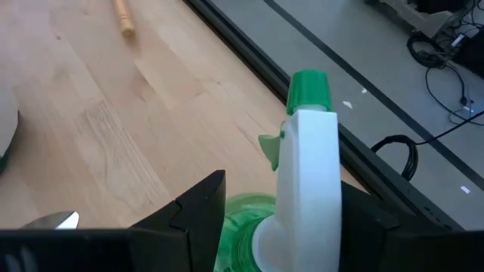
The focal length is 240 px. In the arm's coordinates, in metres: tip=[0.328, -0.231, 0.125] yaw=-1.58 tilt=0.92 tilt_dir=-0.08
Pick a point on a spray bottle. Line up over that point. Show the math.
Spray bottle: pixel (307, 166)
Spot straight below the gripper: (267, 178)
Offset right in the image ≈ 0.007 m
Offset up in the image ≈ -0.009 m, ignoring height (the point only appears above the landing spot because of the viewpoint)
Image right, in the arm's axes = (cos(yaw), sin(yaw)) = (cos(-1.58), sin(-1.58)) = (-0.009, -1.000)
Image up, in the arm's axes = (-sin(yaw), cos(yaw)) = (1.000, -0.009)
Move = offset right * image right + offset up * image up = 0.007 * (-0.009, -1.000) + (-0.009) * (1.000, -0.009) = (-0.009, -0.007) m
Target = tip + move = (0.328, -0.231) + (-0.009, -0.007) = (0.319, -0.238) m
Length of the move = sqrt((-0.009)^2 + (-0.007)^2) = 0.011 m
Lined up before moving (within 0.02 m)? 0.011 < 0.02, so yes
